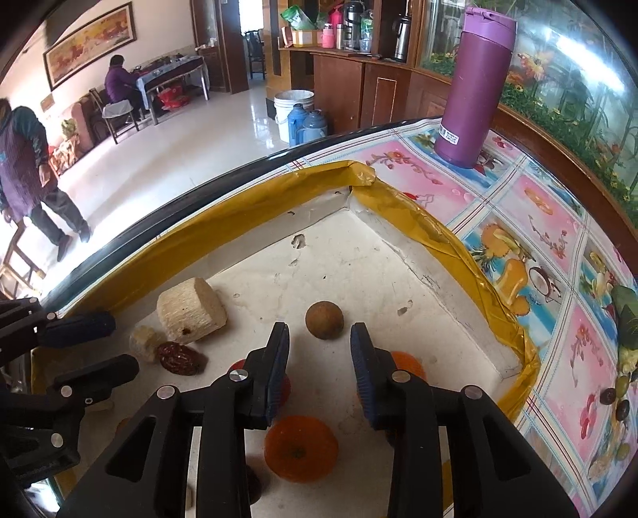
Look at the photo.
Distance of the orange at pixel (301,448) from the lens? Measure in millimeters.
84 millimeters.

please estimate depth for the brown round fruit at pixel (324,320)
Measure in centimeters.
12.9 centimeters.

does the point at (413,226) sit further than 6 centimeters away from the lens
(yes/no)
Yes.

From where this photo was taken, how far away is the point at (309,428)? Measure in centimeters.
9.2 centimeters.

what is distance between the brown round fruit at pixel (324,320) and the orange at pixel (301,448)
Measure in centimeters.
6.8 centimeters.

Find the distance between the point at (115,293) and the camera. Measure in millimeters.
113 millimeters.

